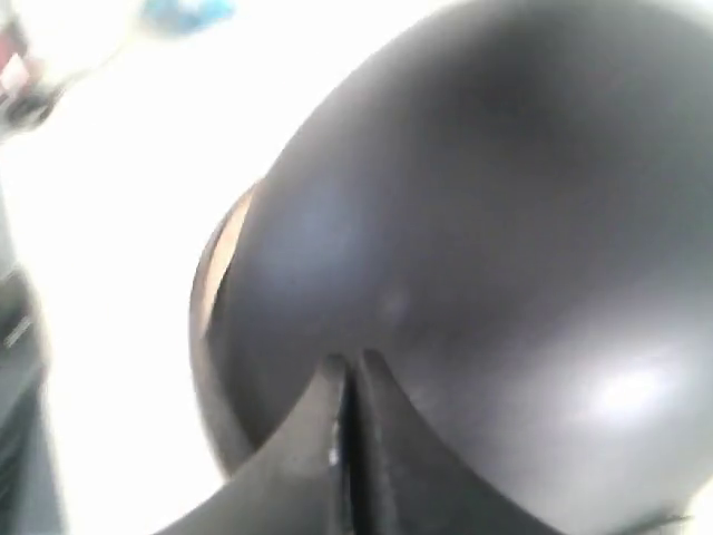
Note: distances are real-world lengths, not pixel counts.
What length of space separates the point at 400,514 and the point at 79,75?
33.29 inches

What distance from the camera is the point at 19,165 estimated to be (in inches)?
26.16

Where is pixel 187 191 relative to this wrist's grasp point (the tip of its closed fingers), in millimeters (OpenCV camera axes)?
(-194, -94, 519)

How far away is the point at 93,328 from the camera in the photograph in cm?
53.7

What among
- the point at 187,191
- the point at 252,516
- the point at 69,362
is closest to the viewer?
the point at 252,516

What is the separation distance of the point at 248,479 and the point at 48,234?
625mm

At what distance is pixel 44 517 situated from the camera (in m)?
0.440

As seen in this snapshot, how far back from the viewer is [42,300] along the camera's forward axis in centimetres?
55.6

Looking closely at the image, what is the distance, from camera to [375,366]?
0.350 ft

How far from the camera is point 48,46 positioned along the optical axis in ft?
2.549

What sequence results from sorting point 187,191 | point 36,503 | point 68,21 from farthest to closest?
point 68,21 → point 187,191 → point 36,503

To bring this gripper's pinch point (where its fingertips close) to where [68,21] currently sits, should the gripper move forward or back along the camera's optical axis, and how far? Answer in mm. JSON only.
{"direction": "forward", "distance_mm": 667}

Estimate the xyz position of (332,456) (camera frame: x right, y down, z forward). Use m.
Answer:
(-0.003, 0.030, 0.077)

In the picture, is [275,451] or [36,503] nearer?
[275,451]

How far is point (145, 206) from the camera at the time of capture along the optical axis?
2.053ft

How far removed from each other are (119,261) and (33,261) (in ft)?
0.295

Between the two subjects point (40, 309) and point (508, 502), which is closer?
point (508, 502)

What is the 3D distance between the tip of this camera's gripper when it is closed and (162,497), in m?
0.398

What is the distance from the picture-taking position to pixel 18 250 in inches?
23.29

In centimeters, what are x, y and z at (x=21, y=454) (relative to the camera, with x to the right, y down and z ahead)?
(-28.3, 17.8, 46.9)

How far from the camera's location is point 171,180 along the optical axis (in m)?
0.649

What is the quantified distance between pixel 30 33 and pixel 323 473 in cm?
89.6

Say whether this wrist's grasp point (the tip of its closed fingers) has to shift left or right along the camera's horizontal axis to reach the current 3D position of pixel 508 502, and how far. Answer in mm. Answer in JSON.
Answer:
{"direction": "right", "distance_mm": 19}

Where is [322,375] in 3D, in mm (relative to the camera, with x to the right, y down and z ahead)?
(-6, 24, 102)

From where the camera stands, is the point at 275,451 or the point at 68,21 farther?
the point at 68,21

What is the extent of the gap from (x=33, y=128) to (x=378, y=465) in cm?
76.9

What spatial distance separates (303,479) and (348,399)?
27mm
